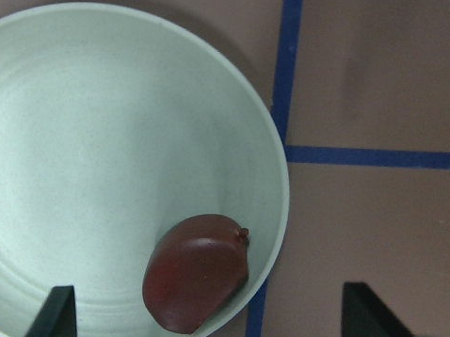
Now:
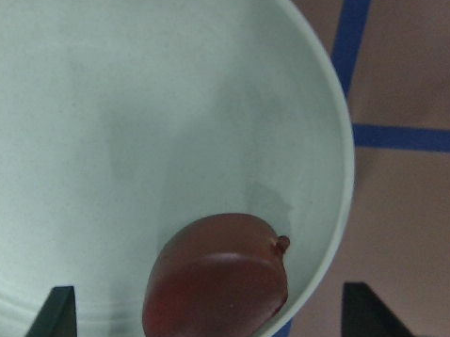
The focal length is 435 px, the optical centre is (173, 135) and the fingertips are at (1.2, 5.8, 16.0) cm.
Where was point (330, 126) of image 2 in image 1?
[270, 148]
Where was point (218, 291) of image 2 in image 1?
[196, 267]
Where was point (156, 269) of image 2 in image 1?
[152, 256]
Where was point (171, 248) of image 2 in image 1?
[163, 240]
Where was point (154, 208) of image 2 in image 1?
[151, 212]
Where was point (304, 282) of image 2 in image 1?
[263, 263]
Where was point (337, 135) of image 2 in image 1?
[273, 152]
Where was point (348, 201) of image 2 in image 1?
[287, 202]
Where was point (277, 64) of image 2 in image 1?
[231, 105]
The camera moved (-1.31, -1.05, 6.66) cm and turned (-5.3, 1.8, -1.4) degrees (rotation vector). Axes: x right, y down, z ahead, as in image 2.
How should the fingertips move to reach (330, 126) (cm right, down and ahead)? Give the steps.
In image 1: (270, 148)
Lens distortion: small
Corrected for the turn = (270, 148) rotated by (5.3, -1.8, 1.4) degrees = (256, 110)
Parallax in x = 256 - 330 = -74 px
Pixels from centre = 256 - 173 = 83 px
Depth = (focal length × move right - pixels from centre × move ahead) / parallax = (435 × (-1.31) - 83 × 6.66) / (-74) = (-569.85 - 552.78) / (-74) = -1122.63 / (-74) = 15.2 cm
Right of the camera = (x - centre x) × depth / focal length = (330 - 173) × 15.2 / 435 = 5.5 cm
Down from the camera = (y - centre y) × depth / focal length = (126 - 135) × 15.2 / 435 = -0.3 cm
From the fingertips = (right, down, depth) - fingertips = (5.5, -0.3, 15.2) - (1.2, 5.8, 16.0) = (4.3, -6.1, -0.8) cm
Between the fingers? no
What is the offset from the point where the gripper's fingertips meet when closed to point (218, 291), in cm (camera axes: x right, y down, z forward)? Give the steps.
In image 1: (196, 267)
Lens distortion: small
Corrected for the turn = (196, 267) rotated by (5.3, -1.8, 1.4) degrees = (179, 224)
Parallax in y = 224 - 291 = -67 px
Pixels from centre = 224 - 135 = 89 px
Depth = (focal length × move down - pixels from centre × move ahead) / parallax = (435 × (-1.05) - 89 × 6.66) / (-67) = (-456.75 - 592.74) / (-67) = -1049.49 / (-67) = 15.7 cm
Right of the camera = (x - centre x) × depth / focal length = (218 - 173) × 15.7 / 435 = 1.6 cm
Down from the camera = (y - centre y) × depth / focal length = (291 - 135) × 15.7 / 435 = 5.6 cm
From the fingertips = (right, down, depth) - fingertips = (1.6, 5.6, 15.7) - (1.2, 5.8, 16.0) = (0.4, -0.2, -0.3) cm
Between the fingers? yes
